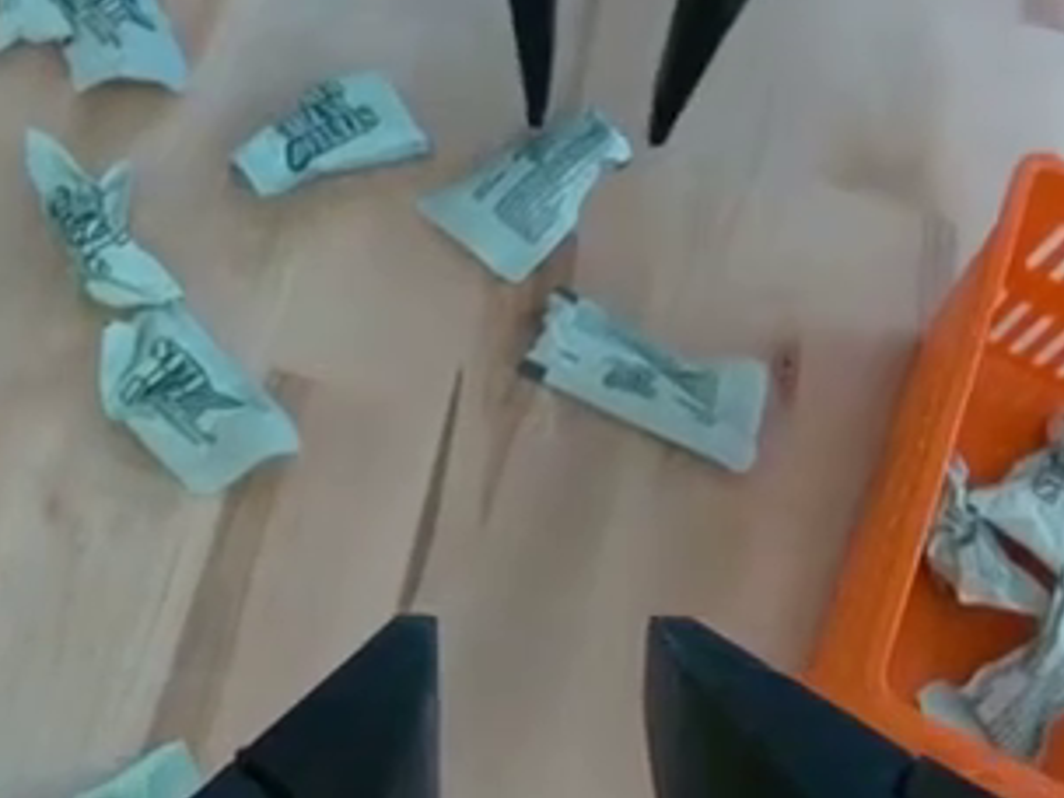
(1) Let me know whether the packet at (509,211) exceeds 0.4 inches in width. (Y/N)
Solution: Y.
